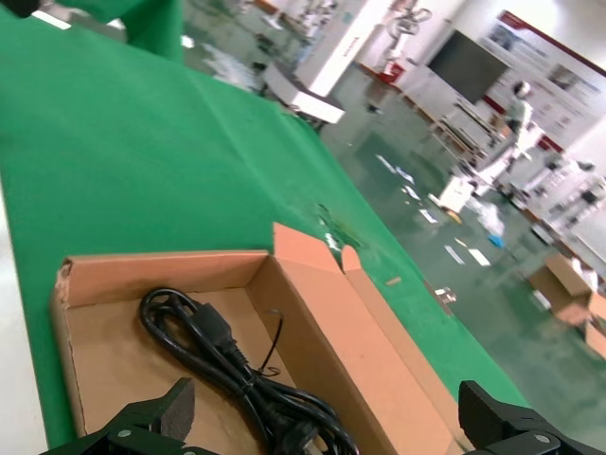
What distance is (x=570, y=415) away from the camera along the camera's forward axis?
2335 millimetres

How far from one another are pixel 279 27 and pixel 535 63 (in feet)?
11.764

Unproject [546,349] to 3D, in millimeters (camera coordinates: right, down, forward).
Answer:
(1897, 935, 2878)

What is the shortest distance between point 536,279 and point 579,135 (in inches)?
102.85

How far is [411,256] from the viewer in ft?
8.534

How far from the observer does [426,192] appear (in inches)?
150.63

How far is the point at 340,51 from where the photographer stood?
272.1cm

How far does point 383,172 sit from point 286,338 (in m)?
3.315

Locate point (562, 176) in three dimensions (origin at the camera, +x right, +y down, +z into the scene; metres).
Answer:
(3.588, -0.740, 5.108)

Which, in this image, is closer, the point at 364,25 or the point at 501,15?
the point at 364,25

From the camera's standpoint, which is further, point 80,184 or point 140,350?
point 80,184

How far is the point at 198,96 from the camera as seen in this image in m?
0.621

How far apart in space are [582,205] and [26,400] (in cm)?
620.9

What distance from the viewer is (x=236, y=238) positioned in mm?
433

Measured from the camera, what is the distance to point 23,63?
0.418 meters

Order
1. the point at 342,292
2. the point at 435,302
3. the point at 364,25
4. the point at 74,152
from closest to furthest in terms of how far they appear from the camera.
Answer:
1. the point at 74,152
2. the point at 342,292
3. the point at 435,302
4. the point at 364,25

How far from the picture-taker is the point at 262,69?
343.9 cm

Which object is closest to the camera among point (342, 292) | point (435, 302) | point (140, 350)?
point (140, 350)

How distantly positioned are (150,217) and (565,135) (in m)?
6.133

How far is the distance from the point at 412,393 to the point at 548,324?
3.615 metres

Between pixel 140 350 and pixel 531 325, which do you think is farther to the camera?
pixel 531 325

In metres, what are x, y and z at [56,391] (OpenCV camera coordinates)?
(-0.153, 0.100, 0.226)

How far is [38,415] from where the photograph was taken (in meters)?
0.210
